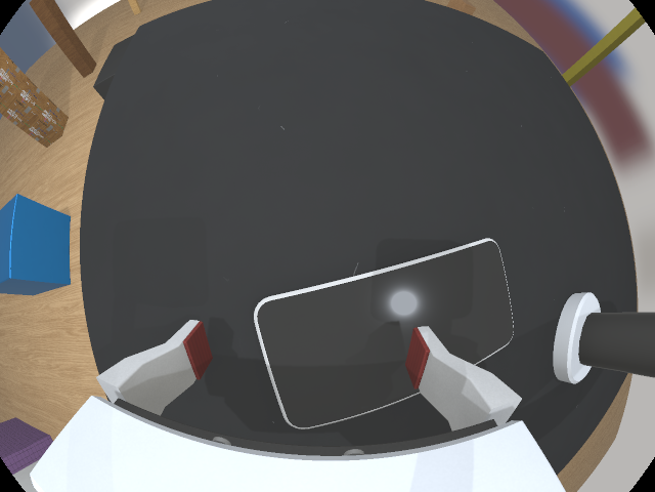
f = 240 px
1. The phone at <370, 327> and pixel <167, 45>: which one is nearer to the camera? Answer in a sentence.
In the depth comparison of the phone at <370, 327> and pixel <167, 45>, the closer one is the phone at <370, 327>.
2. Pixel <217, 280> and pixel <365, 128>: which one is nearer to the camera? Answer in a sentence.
In the depth comparison of pixel <217, 280> and pixel <365, 128>, the closer one is pixel <217, 280>.
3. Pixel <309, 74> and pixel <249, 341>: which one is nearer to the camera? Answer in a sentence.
In the depth comparison of pixel <309, 74> and pixel <249, 341>, the closer one is pixel <249, 341>.
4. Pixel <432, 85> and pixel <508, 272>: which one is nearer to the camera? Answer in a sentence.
In the depth comparison of pixel <432, 85> and pixel <508, 272>, the closer one is pixel <508, 272>.
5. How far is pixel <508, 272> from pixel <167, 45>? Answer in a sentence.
Pixel <167, 45> lies at a distance from pixel <508, 272> of about 36.2 cm.
